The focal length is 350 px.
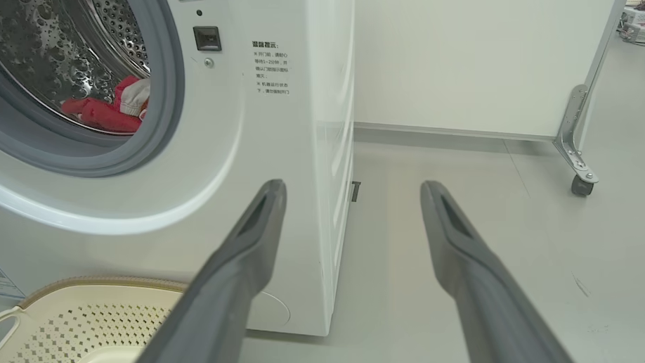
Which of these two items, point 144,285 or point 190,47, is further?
point 144,285

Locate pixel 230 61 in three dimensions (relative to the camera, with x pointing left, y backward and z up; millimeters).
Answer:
(77, -286, 100)

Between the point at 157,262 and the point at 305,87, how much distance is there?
1.029ft

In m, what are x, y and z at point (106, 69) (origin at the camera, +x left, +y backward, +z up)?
(0.381, -0.607, 0.197)

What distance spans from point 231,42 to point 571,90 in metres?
0.854

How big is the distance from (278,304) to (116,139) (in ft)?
0.955

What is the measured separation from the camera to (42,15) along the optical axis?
1.775ft

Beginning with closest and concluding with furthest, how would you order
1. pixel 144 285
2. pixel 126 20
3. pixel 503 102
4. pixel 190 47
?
1. pixel 190 47
2. pixel 144 285
3. pixel 126 20
4. pixel 503 102

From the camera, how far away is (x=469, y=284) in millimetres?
70

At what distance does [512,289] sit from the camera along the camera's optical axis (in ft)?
0.220

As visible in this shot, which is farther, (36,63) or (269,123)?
(36,63)

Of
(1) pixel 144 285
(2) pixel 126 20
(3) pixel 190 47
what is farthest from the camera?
(2) pixel 126 20

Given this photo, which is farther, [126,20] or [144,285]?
[126,20]

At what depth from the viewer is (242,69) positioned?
277mm

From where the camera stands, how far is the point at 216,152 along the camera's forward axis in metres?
0.349

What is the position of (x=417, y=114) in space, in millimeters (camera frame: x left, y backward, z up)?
(-253, -908, 179)

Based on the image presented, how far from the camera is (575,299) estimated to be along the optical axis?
57.1cm

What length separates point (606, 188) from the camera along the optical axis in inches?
31.44

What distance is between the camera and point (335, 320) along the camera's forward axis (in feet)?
1.831

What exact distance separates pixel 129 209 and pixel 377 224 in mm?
463

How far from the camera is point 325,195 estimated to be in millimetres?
379

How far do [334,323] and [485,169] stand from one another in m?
0.570

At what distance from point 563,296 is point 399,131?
1.776ft
